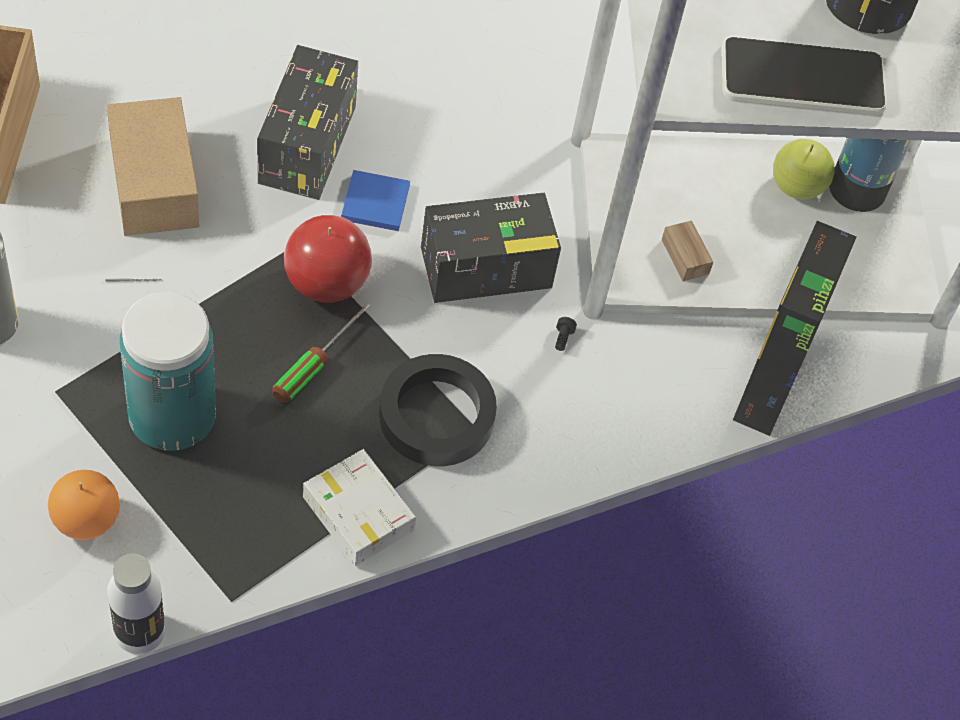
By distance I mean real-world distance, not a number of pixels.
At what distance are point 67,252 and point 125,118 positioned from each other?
14.4cm

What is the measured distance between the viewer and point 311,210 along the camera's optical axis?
1879 mm

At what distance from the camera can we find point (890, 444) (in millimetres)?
2723

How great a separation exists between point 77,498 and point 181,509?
0.337 feet

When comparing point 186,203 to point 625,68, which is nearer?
point 186,203

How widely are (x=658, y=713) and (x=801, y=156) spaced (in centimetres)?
88.3

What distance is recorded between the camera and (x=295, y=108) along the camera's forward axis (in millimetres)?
1852

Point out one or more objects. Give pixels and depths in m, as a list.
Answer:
- block [687,250]: 1.853 m
- box [359,507]: 1.671 m

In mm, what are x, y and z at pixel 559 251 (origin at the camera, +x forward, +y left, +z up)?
(1803, -76, 103)

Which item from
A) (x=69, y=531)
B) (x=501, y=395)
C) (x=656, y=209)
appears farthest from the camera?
(x=656, y=209)

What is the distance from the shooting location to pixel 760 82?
1.628 m

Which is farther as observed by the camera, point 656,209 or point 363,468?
point 656,209

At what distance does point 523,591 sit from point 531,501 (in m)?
0.835

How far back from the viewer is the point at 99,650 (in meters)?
1.607

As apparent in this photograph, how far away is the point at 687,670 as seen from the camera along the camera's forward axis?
2.501 meters

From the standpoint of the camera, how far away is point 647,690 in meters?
2.480

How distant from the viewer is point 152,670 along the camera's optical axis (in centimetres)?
242.9

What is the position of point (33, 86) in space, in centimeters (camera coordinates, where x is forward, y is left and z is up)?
(190.0, 44.8, 27.5)
